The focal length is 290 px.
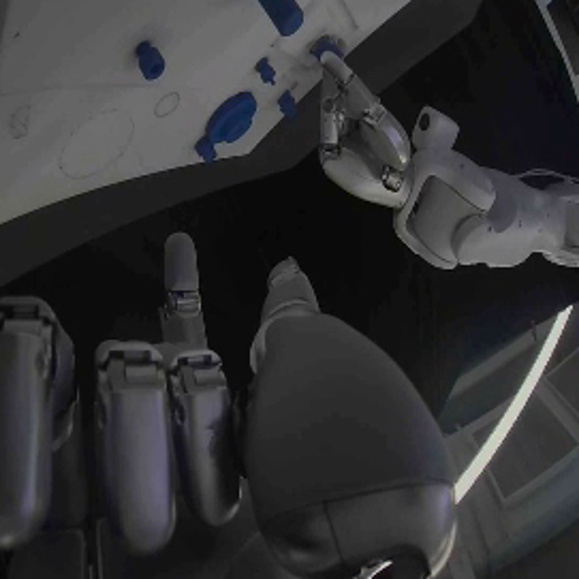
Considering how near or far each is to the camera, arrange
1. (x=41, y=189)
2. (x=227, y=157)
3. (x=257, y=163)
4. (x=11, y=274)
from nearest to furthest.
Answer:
(x=41, y=189) < (x=11, y=274) < (x=227, y=157) < (x=257, y=163)

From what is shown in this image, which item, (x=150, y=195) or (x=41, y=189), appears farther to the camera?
(x=150, y=195)

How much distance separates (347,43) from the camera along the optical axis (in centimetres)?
31.2

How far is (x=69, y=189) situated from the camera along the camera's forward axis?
0.611 ft

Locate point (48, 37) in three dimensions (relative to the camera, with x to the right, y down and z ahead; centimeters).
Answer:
(-9.4, -8.8, 7.3)

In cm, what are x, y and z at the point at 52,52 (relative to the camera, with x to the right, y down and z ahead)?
(-9.8, -8.7, 8.0)

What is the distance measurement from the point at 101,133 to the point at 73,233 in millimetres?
141

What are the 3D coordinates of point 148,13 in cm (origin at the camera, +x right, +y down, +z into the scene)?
(-6.4, -11.2, 10.6)

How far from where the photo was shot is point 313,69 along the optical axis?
0.32 meters

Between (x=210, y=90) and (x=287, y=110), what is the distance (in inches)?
5.66

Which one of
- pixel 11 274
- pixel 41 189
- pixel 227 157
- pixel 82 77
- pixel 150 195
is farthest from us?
pixel 227 157

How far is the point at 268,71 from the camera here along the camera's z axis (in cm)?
24.5

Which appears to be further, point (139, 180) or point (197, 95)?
point (139, 180)

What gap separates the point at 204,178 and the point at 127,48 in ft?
1.03

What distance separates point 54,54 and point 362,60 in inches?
17.71

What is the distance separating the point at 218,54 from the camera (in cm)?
17.5

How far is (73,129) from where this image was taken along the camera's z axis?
0.466ft

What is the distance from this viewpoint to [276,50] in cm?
24.3

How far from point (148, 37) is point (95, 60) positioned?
0.101 ft

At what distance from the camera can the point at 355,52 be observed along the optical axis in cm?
36.3

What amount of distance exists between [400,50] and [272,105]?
1.020ft

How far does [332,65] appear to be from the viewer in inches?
10.33

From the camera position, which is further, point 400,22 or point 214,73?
point 400,22
